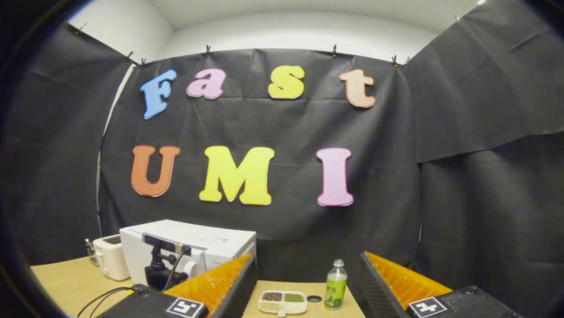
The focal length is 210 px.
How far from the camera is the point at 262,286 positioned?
66.6 centimetres

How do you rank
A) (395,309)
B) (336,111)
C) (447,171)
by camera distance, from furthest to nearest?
1. (336,111)
2. (447,171)
3. (395,309)

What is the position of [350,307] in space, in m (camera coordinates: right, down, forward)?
(0.219, 0.556, 0.481)

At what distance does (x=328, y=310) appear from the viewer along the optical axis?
0.48 m

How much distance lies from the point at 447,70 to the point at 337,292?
1.14 metres

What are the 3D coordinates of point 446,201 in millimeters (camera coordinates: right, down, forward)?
(664, 180, 617)

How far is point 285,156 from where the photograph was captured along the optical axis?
92.7cm

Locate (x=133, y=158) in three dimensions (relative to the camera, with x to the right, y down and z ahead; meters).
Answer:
(-0.808, -0.026, 0.892)

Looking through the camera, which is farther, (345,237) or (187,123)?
(187,123)

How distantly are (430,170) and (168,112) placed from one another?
53.56 inches

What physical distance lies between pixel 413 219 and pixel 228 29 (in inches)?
73.29

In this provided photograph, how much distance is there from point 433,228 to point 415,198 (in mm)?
188

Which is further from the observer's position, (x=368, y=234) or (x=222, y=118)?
(x=222, y=118)

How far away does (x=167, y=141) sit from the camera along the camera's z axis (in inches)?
37.97

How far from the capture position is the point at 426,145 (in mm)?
779

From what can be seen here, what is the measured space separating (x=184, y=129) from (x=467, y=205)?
1.34 meters

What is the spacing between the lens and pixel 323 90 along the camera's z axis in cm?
99.8

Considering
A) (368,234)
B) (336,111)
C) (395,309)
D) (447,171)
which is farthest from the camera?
(336,111)

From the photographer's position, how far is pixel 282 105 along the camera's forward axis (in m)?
0.99

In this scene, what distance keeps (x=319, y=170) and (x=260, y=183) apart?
10.73 inches

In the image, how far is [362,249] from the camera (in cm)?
78.1

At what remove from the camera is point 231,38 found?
121.2 centimetres

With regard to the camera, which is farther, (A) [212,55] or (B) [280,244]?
(A) [212,55]
